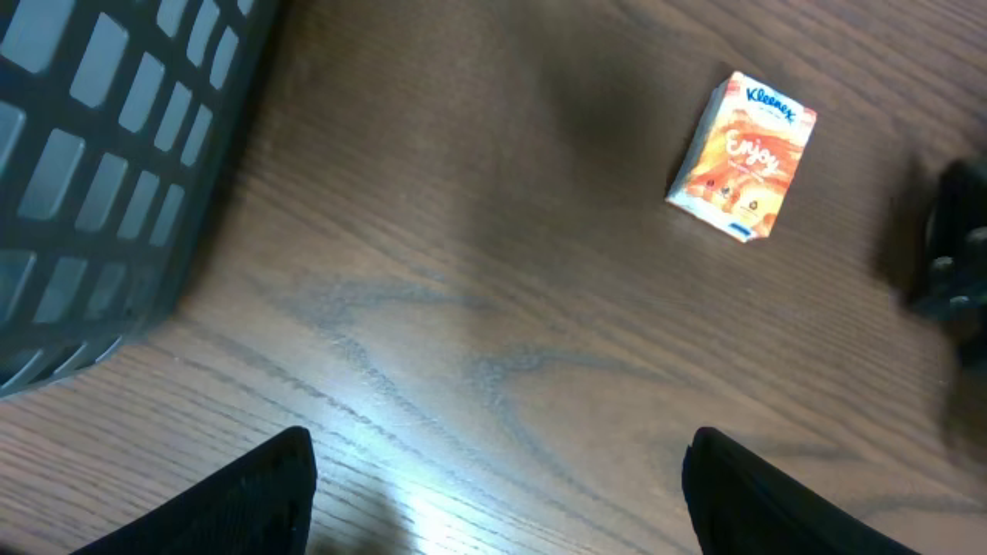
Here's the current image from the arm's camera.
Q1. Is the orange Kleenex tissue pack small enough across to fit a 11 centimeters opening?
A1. Yes

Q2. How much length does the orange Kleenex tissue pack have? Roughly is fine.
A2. 8 centimeters

